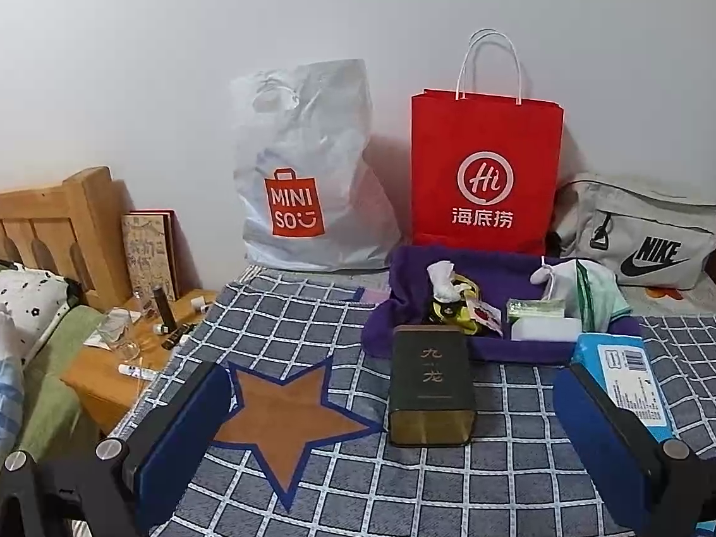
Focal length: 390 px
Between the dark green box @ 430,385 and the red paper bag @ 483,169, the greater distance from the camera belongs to the red paper bag.
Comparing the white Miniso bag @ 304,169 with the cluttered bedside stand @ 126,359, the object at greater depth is the cluttered bedside stand.
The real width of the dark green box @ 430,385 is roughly 7.7 cm.
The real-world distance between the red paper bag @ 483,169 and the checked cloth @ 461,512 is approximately 44.5 cm.
